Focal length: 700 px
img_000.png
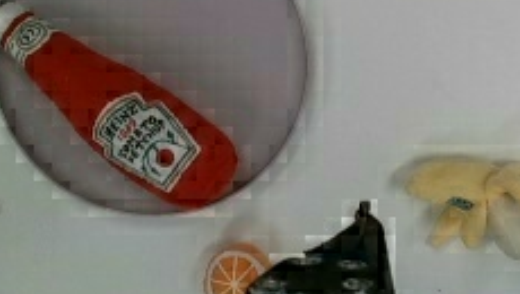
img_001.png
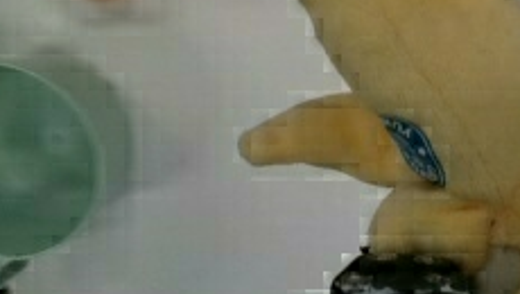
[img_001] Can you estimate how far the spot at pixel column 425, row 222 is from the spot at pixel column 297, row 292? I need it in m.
About 0.304 m
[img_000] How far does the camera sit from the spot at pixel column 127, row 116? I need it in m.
About 0.510 m
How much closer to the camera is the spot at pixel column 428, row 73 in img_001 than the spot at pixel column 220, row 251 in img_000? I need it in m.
0.419 m
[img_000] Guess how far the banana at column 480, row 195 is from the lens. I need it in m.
About 0.537 m
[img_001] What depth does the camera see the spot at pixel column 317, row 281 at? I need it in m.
About 0.440 m
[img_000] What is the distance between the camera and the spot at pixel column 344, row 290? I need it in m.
About 0.127 m
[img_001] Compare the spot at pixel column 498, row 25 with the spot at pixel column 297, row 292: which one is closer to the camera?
The spot at pixel column 498, row 25
